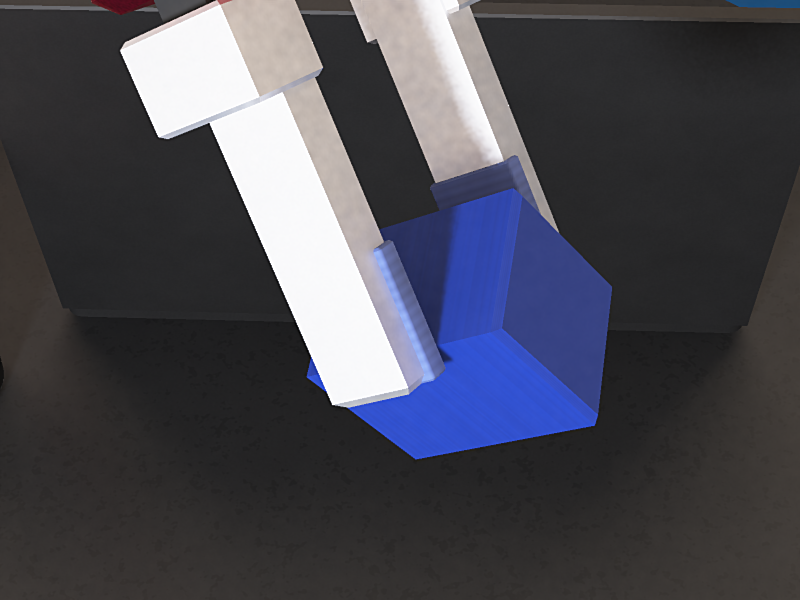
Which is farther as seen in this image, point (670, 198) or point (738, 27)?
point (670, 198)

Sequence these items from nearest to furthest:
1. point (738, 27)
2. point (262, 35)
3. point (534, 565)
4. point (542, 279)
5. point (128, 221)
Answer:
point (262, 35) < point (542, 279) < point (738, 27) < point (534, 565) < point (128, 221)

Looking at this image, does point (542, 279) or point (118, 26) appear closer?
point (542, 279)

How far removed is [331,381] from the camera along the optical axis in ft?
0.96

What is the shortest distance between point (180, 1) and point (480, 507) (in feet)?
1.46

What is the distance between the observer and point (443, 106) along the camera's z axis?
33.1 cm

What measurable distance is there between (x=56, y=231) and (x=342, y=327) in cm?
45.2

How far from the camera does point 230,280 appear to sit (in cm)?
73.8

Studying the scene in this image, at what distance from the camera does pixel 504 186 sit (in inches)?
12.97

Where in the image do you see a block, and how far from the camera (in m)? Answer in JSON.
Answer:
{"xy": [496, 329], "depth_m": 0.284}

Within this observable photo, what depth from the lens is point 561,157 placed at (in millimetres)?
648

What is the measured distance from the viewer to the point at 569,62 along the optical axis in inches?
23.57

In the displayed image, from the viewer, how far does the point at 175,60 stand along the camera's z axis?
26.7cm

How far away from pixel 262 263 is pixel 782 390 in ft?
0.86

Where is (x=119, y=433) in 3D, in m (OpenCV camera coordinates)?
(-0.135, 0.064, 0.715)

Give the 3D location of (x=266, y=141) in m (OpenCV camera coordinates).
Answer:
(-0.025, -0.030, 0.277)

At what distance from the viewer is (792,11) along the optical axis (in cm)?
57.7

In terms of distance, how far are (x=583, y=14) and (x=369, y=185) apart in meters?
0.14
